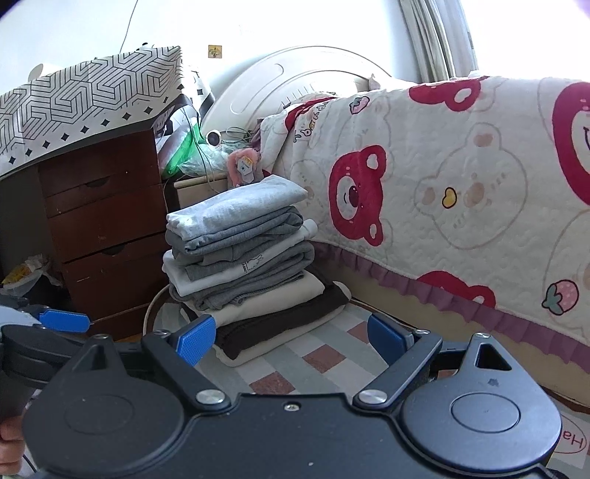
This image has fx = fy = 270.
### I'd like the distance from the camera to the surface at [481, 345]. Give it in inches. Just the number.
2.9

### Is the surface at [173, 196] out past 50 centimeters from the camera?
yes

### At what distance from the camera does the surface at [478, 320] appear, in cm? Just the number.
45.0

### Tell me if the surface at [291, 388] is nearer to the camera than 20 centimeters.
no

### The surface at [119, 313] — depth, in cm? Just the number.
73.5

